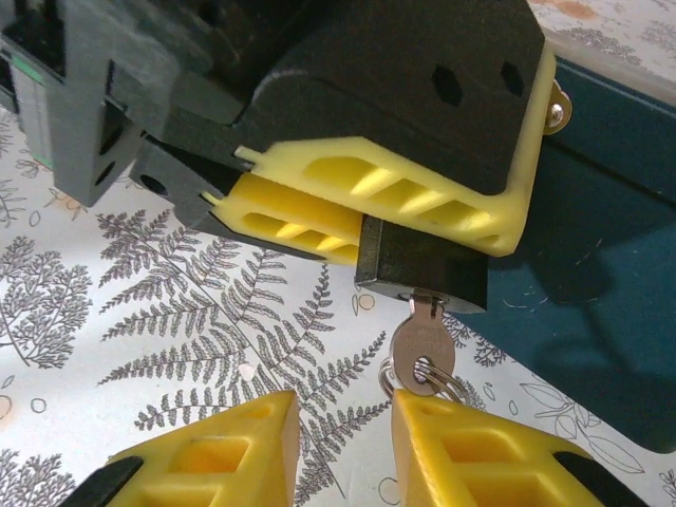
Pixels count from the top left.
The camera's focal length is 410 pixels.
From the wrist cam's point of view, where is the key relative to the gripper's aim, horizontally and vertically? 1.5 cm to the right, then 2.0 cm up
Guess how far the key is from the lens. roughly 8.3 cm
